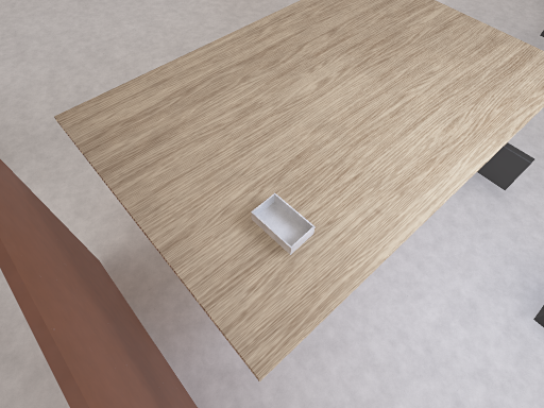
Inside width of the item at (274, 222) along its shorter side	8.3 cm
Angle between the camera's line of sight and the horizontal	57 deg
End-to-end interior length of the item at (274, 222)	14.4 cm
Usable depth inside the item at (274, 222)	3.6 cm
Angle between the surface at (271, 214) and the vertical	89 deg
